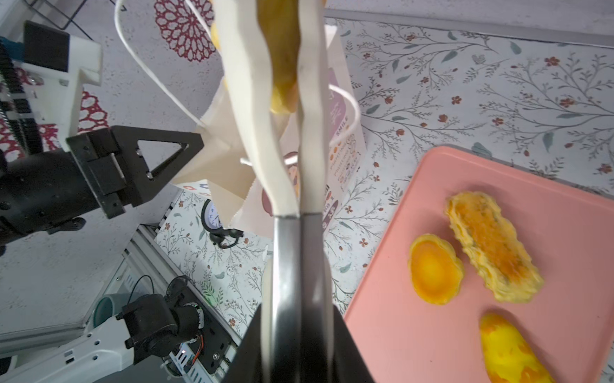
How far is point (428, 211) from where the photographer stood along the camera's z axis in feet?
1.315

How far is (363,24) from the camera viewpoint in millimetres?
559

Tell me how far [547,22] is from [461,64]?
151 mm

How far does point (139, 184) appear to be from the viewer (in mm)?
205

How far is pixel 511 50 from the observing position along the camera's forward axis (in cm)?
42.8

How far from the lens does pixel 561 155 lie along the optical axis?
36.4cm

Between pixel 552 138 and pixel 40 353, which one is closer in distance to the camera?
pixel 552 138

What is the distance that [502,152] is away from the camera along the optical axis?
39.1 cm

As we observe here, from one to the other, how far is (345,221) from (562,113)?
14.63 inches

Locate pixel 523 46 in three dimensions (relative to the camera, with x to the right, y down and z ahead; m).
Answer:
(0.381, -0.242, 0.423)

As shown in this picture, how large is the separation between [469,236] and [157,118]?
26.83 inches

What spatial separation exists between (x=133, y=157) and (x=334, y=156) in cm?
24.0

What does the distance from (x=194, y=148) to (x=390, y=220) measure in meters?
0.320

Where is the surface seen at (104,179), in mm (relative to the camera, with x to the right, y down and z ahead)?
(-164, -9, 184)

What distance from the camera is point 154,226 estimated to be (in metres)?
0.673

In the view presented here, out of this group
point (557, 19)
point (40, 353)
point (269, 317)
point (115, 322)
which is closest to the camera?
point (269, 317)

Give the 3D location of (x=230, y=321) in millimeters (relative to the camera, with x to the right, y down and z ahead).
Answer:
(-155, 244, 476)

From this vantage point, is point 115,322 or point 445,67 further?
point 445,67

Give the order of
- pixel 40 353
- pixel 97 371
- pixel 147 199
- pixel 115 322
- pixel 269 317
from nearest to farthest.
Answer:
pixel 269 317
pixel 147 199
pixel 97 371
pixel 115 322
pixel 40 353

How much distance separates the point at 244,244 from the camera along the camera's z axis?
0.511 meters

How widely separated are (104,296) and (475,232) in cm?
72.1

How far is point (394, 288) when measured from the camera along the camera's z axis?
0.390 meters
